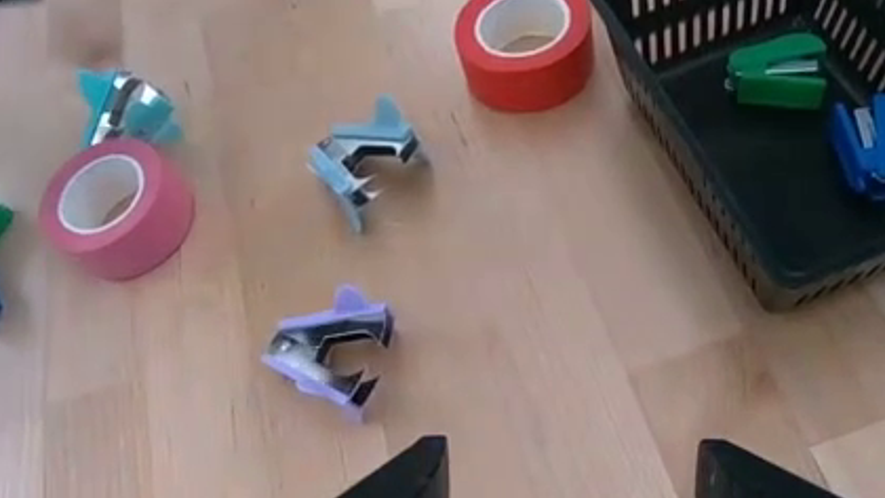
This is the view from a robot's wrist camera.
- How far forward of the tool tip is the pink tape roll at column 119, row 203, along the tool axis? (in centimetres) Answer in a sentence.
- The pink tape roll at column 119, row 203 lies ahead of the gripper tips, along the gripper axis, by 22.3 cm.
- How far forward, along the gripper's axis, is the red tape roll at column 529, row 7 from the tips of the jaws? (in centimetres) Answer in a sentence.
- Ignoring sideways offset, the red tape roll at column 529, row 7 is ahead of the fingertips along the tool axis by 25.8 cm.
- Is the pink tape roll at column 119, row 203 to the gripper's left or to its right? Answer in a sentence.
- The side of the gripper that the pink tape roll at column 119, row 203 is on is the left.
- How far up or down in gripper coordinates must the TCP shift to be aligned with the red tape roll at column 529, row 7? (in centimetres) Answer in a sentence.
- The TCP, moving up or down in the gripper's frame to center on the red tape roll at column 529, row 7, needs to go 9.4 cm up.
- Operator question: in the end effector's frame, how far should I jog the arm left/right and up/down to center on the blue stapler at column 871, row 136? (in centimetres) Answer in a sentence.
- In gripper coordinates, pointing the fingers straight at the blue stapler at column 871, row 136 calls for a shift of 12.6 cm to the right and 4.1 cm up.
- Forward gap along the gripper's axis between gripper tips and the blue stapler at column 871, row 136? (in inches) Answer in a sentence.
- Only counting the approach direction, the blue stapler at column 871, row 136 is forward of the fingertip plane by 7.0 in.
